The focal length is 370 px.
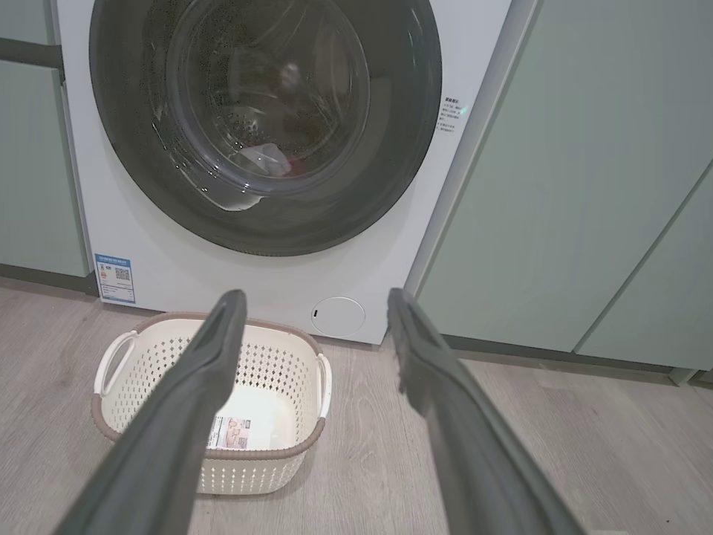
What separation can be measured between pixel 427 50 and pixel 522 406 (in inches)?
28.53

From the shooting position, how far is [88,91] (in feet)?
1.614

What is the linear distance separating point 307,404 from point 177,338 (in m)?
0.242

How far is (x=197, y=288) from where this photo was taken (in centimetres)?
70.7

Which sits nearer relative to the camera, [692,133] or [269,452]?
[269,452]

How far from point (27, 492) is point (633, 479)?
101.6 centimetres

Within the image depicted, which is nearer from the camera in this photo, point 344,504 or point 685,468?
point 344,504

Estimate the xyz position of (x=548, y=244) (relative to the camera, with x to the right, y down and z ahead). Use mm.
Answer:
(356, -44, 703)

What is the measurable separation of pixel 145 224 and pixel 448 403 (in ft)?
2.240

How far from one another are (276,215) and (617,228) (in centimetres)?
62.1

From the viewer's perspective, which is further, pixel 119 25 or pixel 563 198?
pixel 563 198

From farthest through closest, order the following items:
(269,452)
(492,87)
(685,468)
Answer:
(685,468), (492,87), (269,452)

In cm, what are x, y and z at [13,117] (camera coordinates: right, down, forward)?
(-53.8, -23.7, 50.8)

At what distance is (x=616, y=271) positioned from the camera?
2.481 ft

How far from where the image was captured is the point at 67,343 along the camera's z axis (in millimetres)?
661

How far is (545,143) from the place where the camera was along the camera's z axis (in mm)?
590

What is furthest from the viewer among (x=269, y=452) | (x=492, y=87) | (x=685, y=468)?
(x=685, y=468)

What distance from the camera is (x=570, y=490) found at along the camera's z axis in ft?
2.192

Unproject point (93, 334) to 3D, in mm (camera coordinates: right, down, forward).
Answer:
(-529, 136, 691)

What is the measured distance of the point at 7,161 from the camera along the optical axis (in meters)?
0.547

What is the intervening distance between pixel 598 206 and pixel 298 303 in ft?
1.900

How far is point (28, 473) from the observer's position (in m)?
0.464

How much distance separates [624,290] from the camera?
0.789 meters
